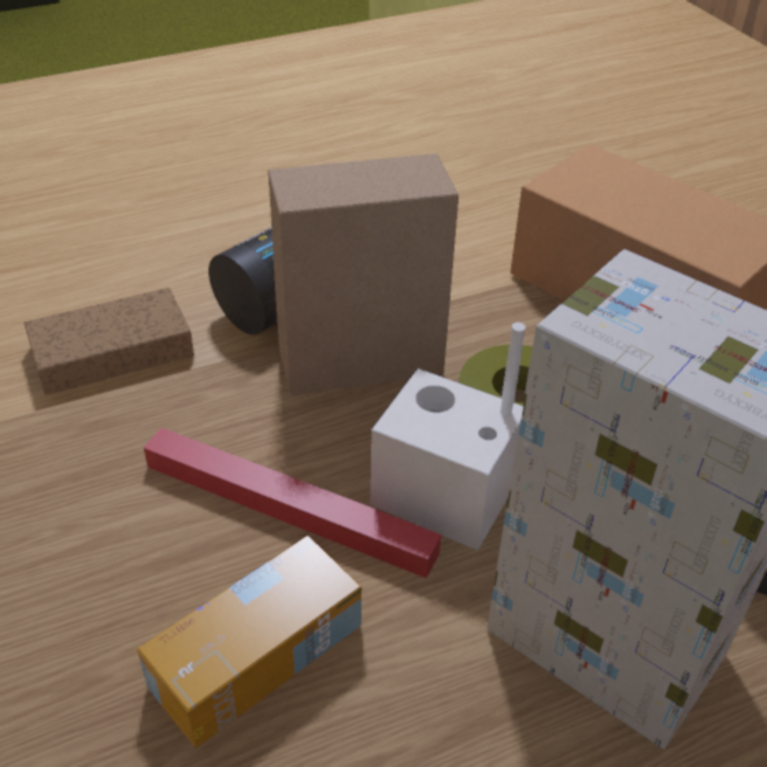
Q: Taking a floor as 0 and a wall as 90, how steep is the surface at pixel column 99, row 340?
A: 0 degrees.
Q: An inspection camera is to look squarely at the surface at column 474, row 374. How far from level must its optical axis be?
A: 90 degrees.
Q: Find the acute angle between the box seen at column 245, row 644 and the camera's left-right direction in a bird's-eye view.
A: 42 degrees.
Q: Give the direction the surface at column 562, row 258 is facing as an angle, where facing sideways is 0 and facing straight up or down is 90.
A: 0 degrees.
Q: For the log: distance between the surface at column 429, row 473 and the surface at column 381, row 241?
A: 127mm.
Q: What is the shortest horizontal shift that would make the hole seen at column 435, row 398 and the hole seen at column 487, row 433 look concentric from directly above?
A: 34mm.
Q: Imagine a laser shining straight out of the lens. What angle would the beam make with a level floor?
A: 43 degrees.
